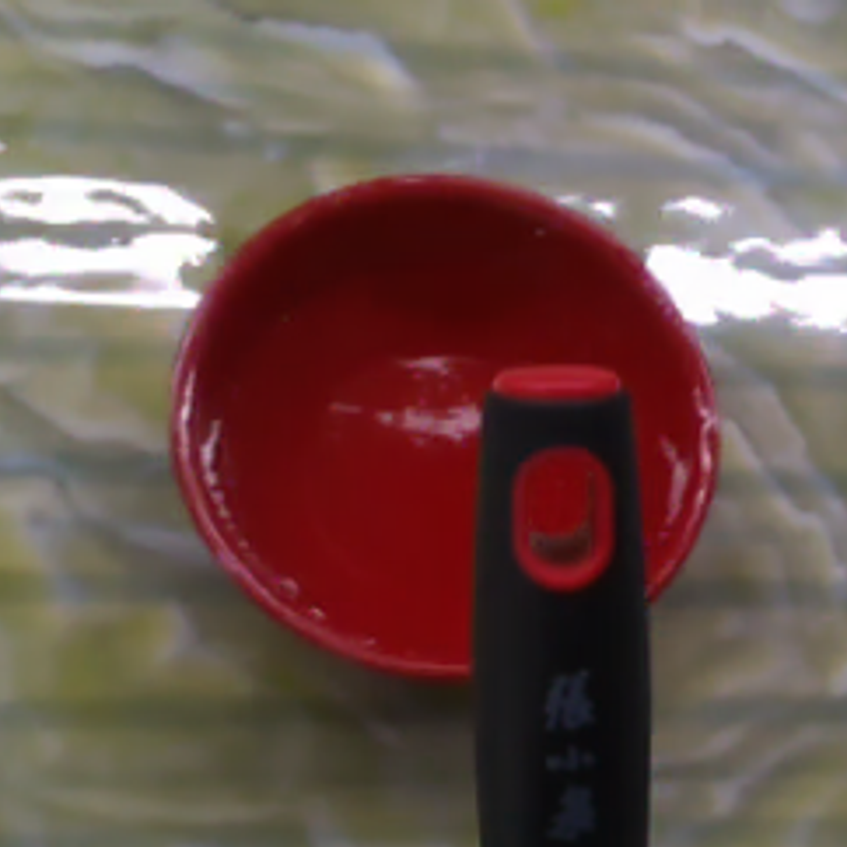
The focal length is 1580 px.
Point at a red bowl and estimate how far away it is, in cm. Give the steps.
Pixel: (428, 281)
Edge pixels: (194, 521), (677, 315)
Span in the image = √((677 − 194)² + (521 − 315)²) = 525 px
Real span ≈ 16.1 cm
Depth = focal length × real span / span in the image = 1580 × 16.1 / 525 = 48.5 cm
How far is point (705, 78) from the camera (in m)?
0.581
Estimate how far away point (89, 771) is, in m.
0.471
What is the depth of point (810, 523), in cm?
53.7
